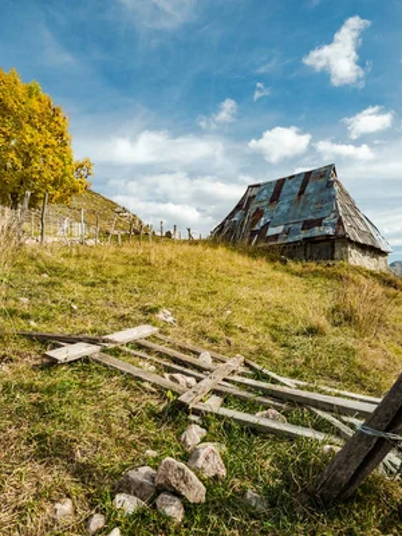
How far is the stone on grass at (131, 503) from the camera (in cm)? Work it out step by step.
Opposite edges: (115, 495), (142, 509)
Physical span ≈ 19.2 cm
Apparent span = √((142 - 115)² + (509 - 495)²) = 30 px
Focal length ≈ 340 px
Depth = focal length · physical span / apparent span = 340 · 19.2 / 30 = 217.6 cm
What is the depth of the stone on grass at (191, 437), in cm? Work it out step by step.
Opposite edges: (203, 428), (184, 449)
Physical span ≈ 23.5 cm
Apparent span = √((203 - 184)² + (449 - 428)²) = 28 px
Depth = focal length · physical span / apparent span = 340 · 23.5 / 28 = 285.4 cm
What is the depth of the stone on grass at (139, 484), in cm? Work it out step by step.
Opposite edges: (117, 489), (156, 489)
Physical span ≈ 25.5 cm
Apparent span = 156 - 117 = 39 px
Depth = focal length · physical span / apparent span = 340 · 25.5 / 39 = 222.3 cm
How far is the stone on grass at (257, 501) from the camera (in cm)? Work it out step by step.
Opposite edges: (243, 492), (268, 508)
Physical span ≈ 19.2 cm
Apparent span = √((268 - 243)² + (508 - 492)²) = 30 px
Depth = focal length · physical span / apparent span = 340 · 19.2 / 30 = 217.6 cm
